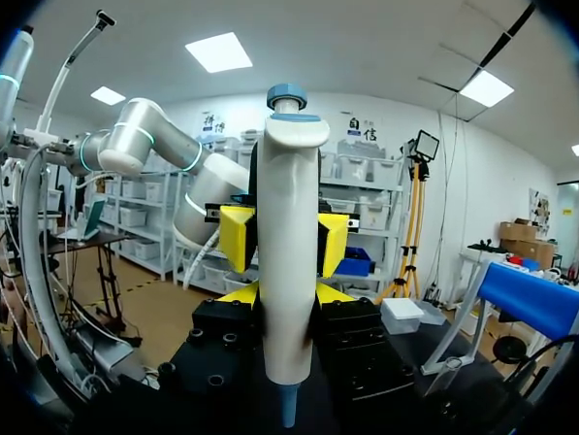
[request] Which is farther out, pixel (205,293) or pixel (417,240)?
[reply] Pixel (205,293)
[request] How far back from the lens is pixel (118,239) in feet?
[reply] 3.3 ft
[request] Is pixel (406,249) or is pixel (192,285) the farther one from the camera?
[reply] Pixel (192,285)
[request] Which is nearer to us in this shot, pixel (142,229) or pixel (149,322)?
[reply] Pixel (149,322)
[request] Could you tell me how far apart pixel (205,293) and pixel (406,249) really are in feet?
[reply] 6.9 ft
